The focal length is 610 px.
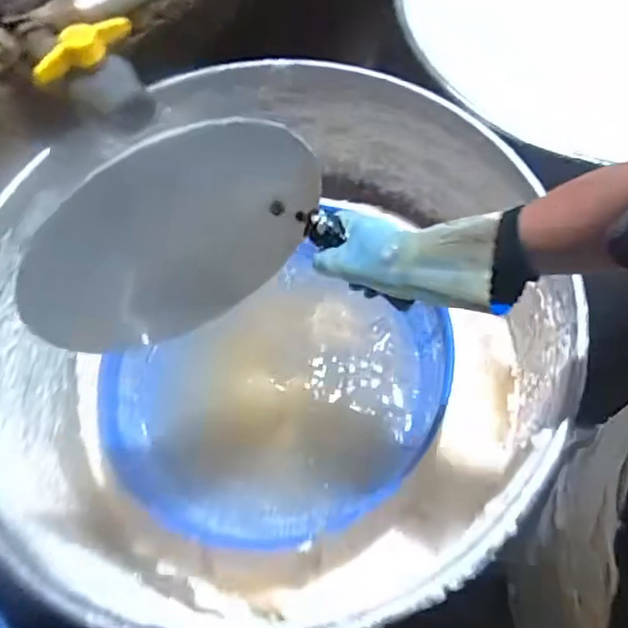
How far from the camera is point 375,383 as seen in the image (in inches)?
40.85

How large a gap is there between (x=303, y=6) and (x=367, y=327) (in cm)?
86.0

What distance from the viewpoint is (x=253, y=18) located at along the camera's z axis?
1485 millimetres

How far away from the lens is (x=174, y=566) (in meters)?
0.968

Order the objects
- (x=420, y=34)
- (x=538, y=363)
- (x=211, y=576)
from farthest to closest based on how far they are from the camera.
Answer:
(x=420, y=34) > (x=211, y=576) > (x=538, y=363)

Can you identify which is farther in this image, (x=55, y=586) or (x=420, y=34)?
(x=420, y=34)

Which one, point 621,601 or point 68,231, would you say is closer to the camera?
point 621,601

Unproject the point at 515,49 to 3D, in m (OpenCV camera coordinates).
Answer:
(0.526, -0.691, 1.482)

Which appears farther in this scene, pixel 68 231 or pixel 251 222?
pixel 251 222

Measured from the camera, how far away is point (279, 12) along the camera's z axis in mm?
1461

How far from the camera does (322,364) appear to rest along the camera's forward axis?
1072mm

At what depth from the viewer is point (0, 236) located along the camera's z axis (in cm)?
87.4

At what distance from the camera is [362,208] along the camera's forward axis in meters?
1.193

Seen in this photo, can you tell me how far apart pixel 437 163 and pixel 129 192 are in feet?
1.827

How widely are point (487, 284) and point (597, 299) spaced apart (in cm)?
22.6

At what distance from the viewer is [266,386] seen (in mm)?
1070

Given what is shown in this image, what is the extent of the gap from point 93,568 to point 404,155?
79.5 cm

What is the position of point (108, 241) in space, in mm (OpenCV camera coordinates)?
(-214, -79, 666)

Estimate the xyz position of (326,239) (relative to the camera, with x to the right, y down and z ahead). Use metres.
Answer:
(0.016, -0.090, 0.714)

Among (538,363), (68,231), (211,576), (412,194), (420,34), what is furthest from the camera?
(420,34)

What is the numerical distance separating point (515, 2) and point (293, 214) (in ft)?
3.438

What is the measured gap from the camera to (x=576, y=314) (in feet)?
2.456

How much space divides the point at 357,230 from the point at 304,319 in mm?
467
